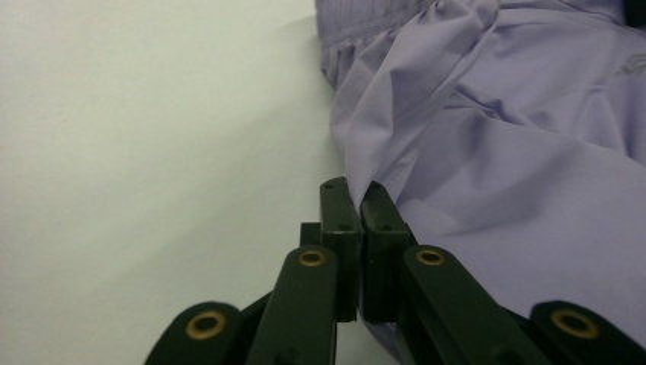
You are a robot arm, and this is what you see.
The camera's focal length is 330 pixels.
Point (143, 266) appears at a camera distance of 14.5 cm.
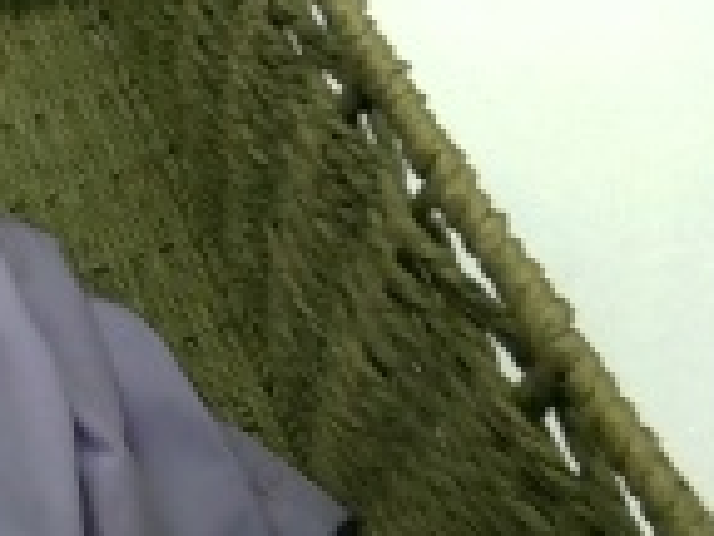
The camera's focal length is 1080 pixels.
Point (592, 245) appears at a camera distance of 28.7 cm.
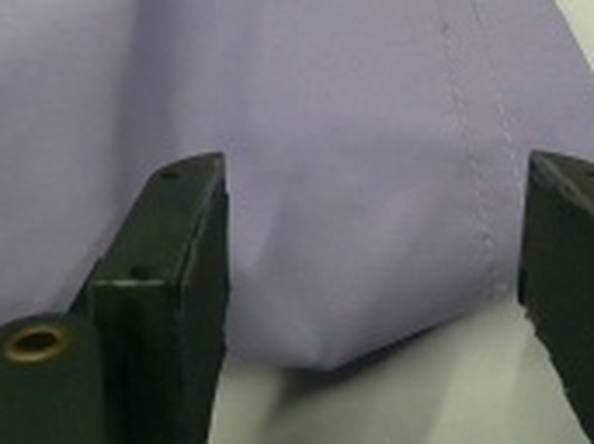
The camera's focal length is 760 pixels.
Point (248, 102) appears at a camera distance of 14.1 cm.
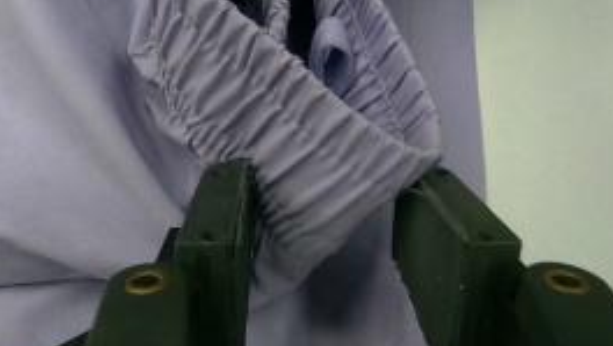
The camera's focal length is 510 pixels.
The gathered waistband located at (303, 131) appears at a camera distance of 9.1 cm.
